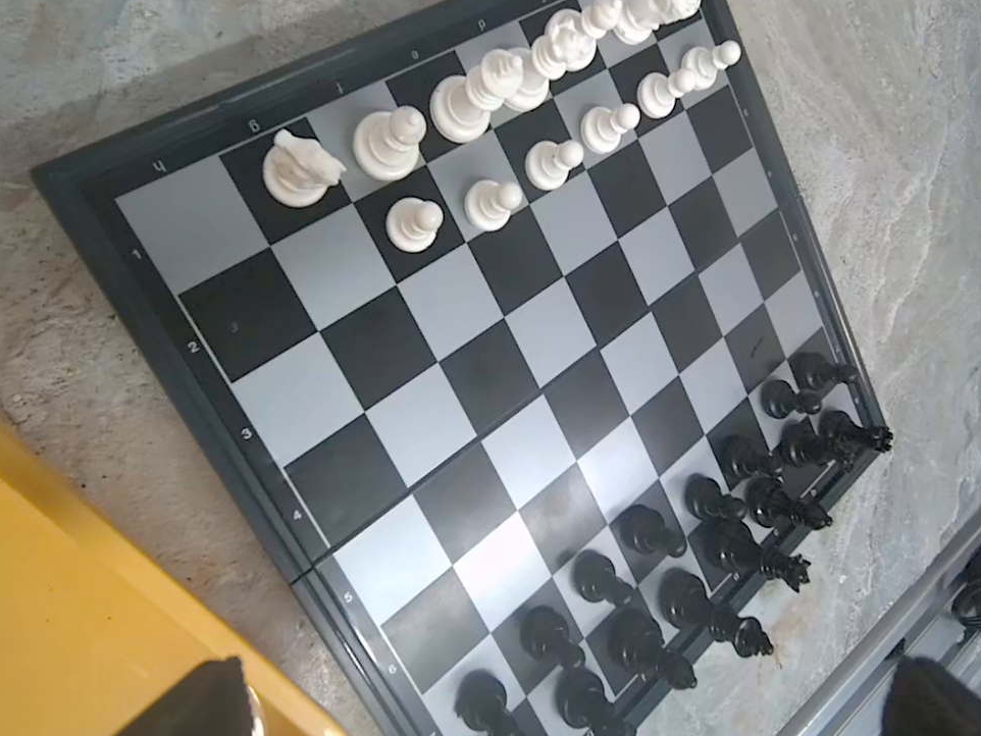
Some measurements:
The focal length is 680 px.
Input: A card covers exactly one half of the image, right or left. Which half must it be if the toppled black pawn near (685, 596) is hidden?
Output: right
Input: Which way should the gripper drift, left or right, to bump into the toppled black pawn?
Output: right
